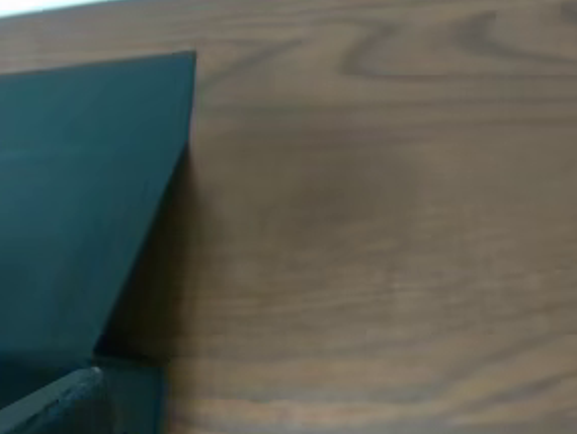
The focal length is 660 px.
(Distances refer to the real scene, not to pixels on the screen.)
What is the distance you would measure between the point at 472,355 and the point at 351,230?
11.8 cm

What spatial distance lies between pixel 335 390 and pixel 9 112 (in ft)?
1.172

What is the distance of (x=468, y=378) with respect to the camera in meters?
0.401

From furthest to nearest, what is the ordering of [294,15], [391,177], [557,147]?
[294,15] > [391,177] > [557,147]

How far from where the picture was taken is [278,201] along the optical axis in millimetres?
482

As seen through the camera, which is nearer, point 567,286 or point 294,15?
point 567,286

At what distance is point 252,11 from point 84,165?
0.175 metres

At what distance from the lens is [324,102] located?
1.613ft

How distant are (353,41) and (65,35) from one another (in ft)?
0.829

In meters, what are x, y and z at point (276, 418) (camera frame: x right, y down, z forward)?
(-0.005, 0.128, 0.438)

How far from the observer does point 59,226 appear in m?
0.492

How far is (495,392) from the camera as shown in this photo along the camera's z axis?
394 millimetres

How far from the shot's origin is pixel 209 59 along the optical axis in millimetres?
538

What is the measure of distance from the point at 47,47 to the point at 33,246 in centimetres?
19.8

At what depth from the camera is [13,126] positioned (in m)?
0.581

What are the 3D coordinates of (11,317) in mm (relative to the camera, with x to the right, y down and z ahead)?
(-164, 60, 444)

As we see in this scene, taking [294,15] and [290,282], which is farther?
[294,15]

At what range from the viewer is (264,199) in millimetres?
486

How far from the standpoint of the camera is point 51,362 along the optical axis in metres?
0.414

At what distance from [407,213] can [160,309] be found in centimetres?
18.5

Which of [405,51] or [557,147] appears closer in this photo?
[557,147]

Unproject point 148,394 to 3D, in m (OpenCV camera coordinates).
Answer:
(-0.086, 0.114, 0.459)

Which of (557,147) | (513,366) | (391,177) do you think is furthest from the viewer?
(391,177)
